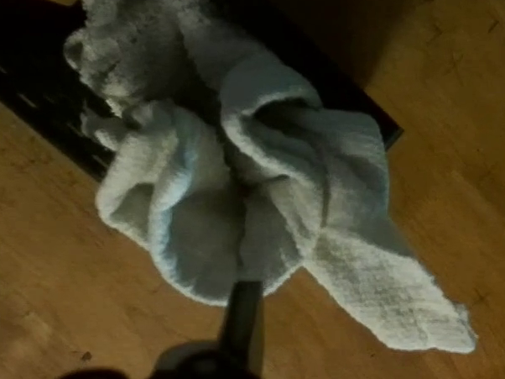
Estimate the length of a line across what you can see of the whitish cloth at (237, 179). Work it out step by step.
Actual size ≈ 7.2 cm
Edge pixels: (164, 277), (309, 84)
Size in pixels = sqrt((309 - 164)^2 + (277 - 84)^2) = 241 px
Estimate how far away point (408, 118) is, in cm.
33.2
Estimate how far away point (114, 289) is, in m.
0.345
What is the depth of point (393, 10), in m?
0.319
